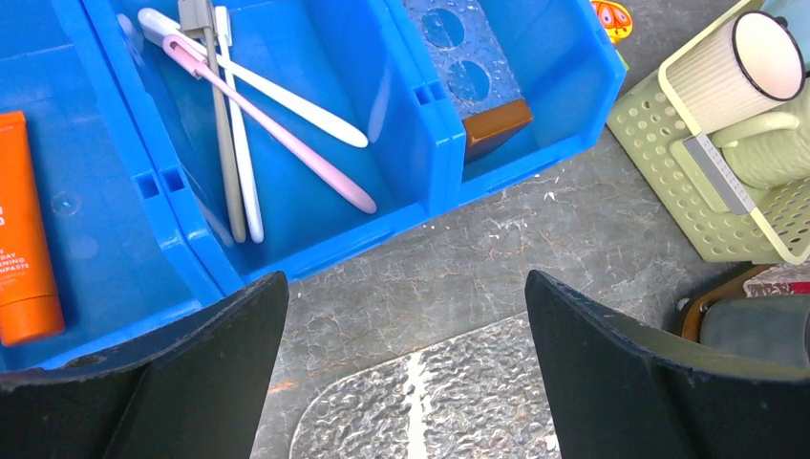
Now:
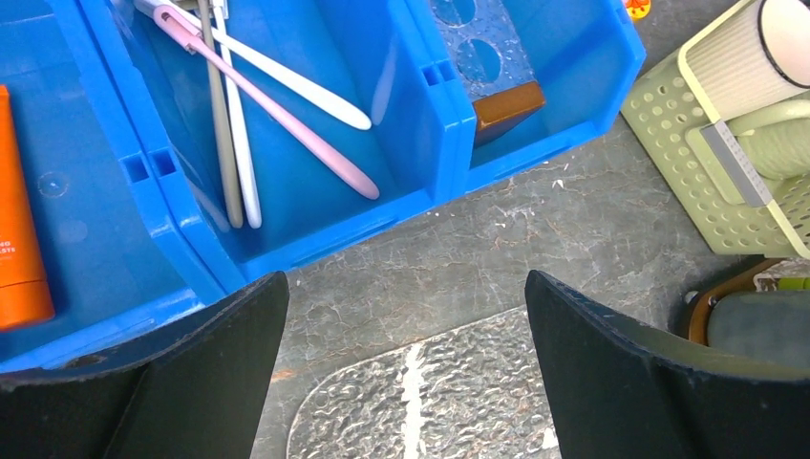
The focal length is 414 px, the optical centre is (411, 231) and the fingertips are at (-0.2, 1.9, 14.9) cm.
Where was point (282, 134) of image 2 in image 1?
[283, 153]
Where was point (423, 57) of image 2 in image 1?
[415, 79]
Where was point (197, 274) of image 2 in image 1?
[202, 285]
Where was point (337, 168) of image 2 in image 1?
[336, 184]
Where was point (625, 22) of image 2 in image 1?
[604, 43]
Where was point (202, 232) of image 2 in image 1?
[208, 244]
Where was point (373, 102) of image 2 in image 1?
[369, 121]
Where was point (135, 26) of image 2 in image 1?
[145, 54]
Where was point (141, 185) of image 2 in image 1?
[152, 201]
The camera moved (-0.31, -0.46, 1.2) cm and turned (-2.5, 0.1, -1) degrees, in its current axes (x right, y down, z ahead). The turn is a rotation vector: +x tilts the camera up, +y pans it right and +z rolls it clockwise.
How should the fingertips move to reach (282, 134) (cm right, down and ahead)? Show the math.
Same point in image 1: (283, 153)
Lens distortion: small
Without the rotation = (283, 153) rotated by (2.5, -0.1, 1) degrees = (283, 132)
Parallax in y = 132 - 134 = -2 px, too small to triangulate
Depth: about 30.8 cm
Right of the camera = (x - centre x) * depth / focal length = (282 - 411) * 30.8 / 414 = -9.6 cm
Down from the camera = (y - centre y) * depth / focal length = (134 - 231) * 30.8 / 414 = -7.2 cm
From the fingertips = (right, down, depth) - fingertips = (-9.6, -7.2, 30.8) - (-0.2, 1.9, 14.9) = (-9.4, -9.1, 15.9) cm
Is that point where the fingertips would close? no
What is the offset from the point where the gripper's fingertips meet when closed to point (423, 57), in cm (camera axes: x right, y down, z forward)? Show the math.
Same point in image 1: (415, 79)
Lens distortion: small
Without the rotation = (415, 79) rotated by (2.5, -0.1, 1) degrees = (417, 58)
Parallax in x = 417 - 423 = -6 px, too small to triangulate
Depth: about 22.8 cm
Right of the camera = (x - centre x) * depth / focal length = (423 - 411) * 22.8 / 414 = 0.7 cm
Down from the camera = (y - centre y) * depth / focal length = (57 - 231) * 22.8 / 414 = -9.6 cm
From the fingertips = (right, down, depth) - fingertips = (0.7, -9.6, 22.8) - (-0.2, 1.9, 14.9) = (0.9, -11.5, 7.9) cm
Is that point where the fingertips would close? no
